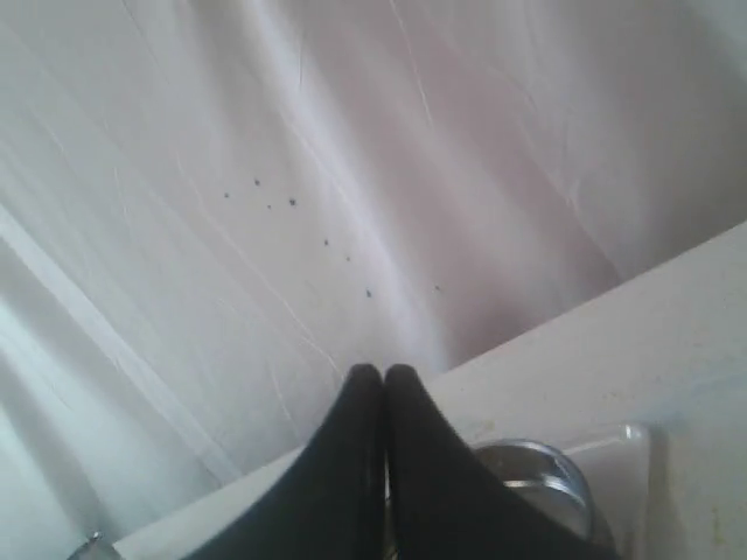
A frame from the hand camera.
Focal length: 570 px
[request] What is the distance between the camera and the sieve @ x=539, y=470?
1. 82.3 cm 2. 287.7 cm 3. 44.0 cm 4. 153.8 cm
[reply] 3.
[request] how far left right up down to get on the sieve @ x=539, y=470
1. 12.9 cm to the right, 23.3 cm down 2. 12.9 cm to the left, 23.3 cm up 3. 12.9 cm to the left, 23.3 cm down 4. 12.9 cm to the right, 23.3 cm up
[reply] 1.
